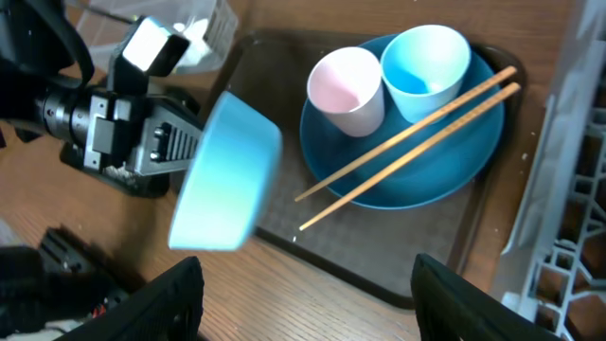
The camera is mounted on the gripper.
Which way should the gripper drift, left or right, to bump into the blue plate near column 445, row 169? right
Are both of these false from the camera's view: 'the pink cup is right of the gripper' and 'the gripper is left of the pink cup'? no
